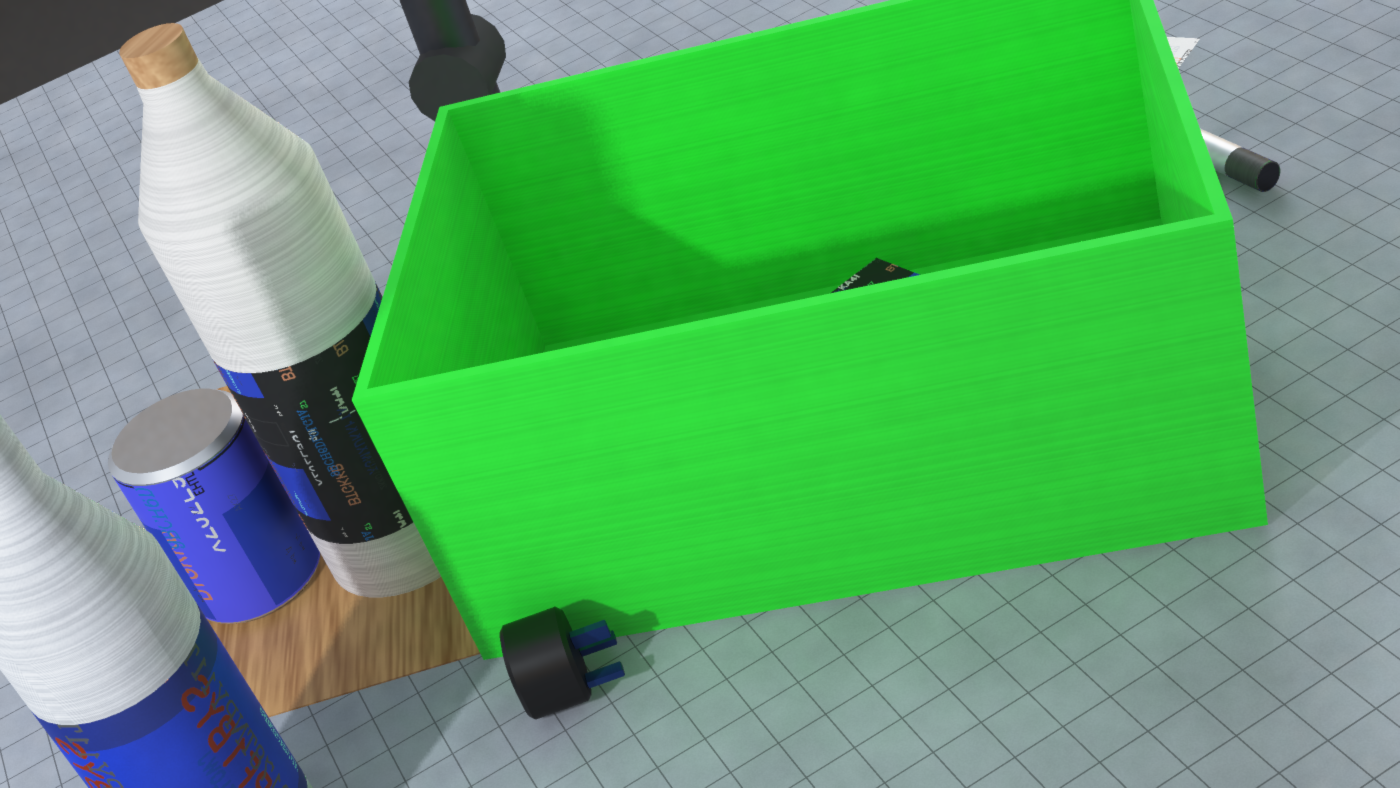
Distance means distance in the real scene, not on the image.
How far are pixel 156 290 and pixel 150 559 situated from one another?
0.621m

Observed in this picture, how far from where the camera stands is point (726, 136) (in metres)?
0.991

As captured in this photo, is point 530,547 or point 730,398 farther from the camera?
point 530,547

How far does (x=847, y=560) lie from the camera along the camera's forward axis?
83.9 cm

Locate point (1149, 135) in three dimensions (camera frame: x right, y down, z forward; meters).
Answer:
(0.245, -0.141, 0.978)

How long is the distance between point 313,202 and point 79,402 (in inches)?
17.28

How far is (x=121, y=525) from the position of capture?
704mm

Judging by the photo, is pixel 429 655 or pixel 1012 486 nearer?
pixel 1012 486

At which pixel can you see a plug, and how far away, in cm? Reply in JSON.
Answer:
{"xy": [554, 661], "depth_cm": 82.2}

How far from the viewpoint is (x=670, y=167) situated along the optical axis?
1.005 m

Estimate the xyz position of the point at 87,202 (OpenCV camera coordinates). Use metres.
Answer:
(-0.489, -0.153, 1.431)

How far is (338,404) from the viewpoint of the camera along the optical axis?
87.3cm

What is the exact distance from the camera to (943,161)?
3.268 feet

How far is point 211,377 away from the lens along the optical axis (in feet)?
3.843

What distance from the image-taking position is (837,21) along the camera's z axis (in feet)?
3.102

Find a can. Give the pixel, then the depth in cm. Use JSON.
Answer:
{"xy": [214, 505], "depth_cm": 91.3}

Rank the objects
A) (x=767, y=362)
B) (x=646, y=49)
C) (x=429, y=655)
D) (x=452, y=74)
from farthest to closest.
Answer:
(x=646, y=49) > (x=452, y=74) > (x=429, y=655) > (x=767, y=362)

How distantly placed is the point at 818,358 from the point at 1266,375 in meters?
0.266

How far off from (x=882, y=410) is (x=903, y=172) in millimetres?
257
